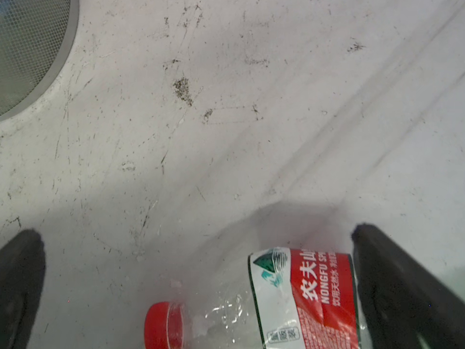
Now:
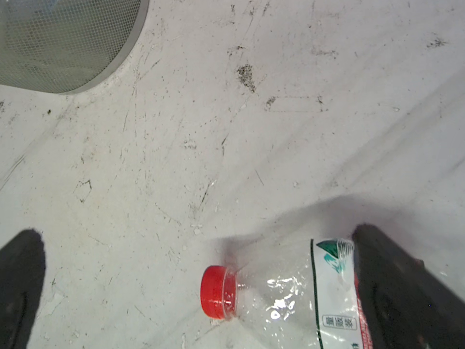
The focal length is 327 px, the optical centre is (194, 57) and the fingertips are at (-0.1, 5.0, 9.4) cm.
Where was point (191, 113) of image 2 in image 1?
[128, 133]
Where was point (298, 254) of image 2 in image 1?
[241, 270]
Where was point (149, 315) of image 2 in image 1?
out of view
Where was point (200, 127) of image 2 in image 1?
[138, 146]
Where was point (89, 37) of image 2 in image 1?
[9, 59]
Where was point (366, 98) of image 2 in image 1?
[297, 104]
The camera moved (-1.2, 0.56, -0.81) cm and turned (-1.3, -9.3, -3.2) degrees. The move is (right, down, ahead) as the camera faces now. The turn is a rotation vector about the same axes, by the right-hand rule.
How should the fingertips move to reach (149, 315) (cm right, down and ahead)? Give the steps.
Match in image 1: out of view, so can't triangulate
Depth by eye ≈ 29.4 cm
Right of the camera ≈ -4.0 cm
Down from the camera ≈ 21.8 cm
Offset = (right, down, depth) - fingertips = (-4.0, 21.8, 29.4) - (-0.1, 5.0, 9.4) = (-3.9, 16.8, 20.0) cm
Between the fingers? no
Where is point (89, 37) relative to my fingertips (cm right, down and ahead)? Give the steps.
Match in image 1: (9, 59)
Lens distortion: small
Without the rotation = (9, 59) rotated by (1.3, 9.3, 3.2) degrees = (74, 44)
Shift in x = 74 - 89 = -15 px
Pixels from centre = 74 - 194 = -120 px
Depth = (focal length · move right - pixels from centre · move ahead) / shift = (327 · (-1.2) - (-120) · (-0.81)) / (-15) = (-392.4 - 97.2) / (-15) = -489.6 / (-15) = 32.6 cm
Right of the camera ≈ -10.5 cm
Down from the camera ≈ -1.8 cm
Offset = (right, down, depth) - fingertips = (-10.5, -1.8, 32.6) - (-0.1, 5.0, 9.4) = (-10.4, -6.8, 23.2) cm
Between the fingers? no
